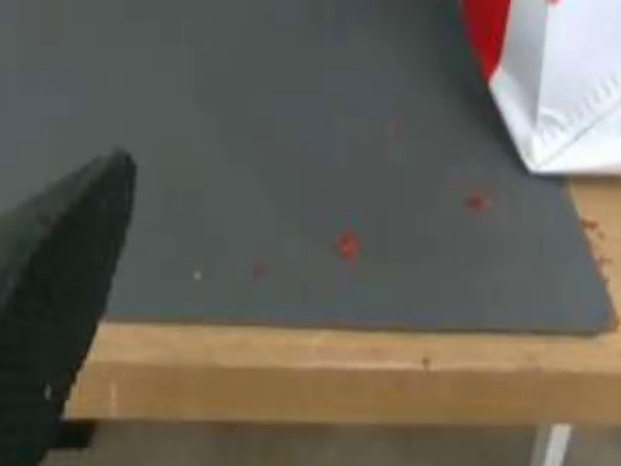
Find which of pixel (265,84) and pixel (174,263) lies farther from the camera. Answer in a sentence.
In terms of distance to the camera, between pixel (265,84) and pixel (174,263) the larger belongs to pixel (265,84).
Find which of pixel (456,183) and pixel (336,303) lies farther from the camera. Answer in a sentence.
In terms of distance to the camera, between pixel (456,183) and pixel (336,303) the larger belongs to pixel (456,183).
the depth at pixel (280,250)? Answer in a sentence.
Along the camera's viewing axis, pixel (280,250) is 298 millimetres out.
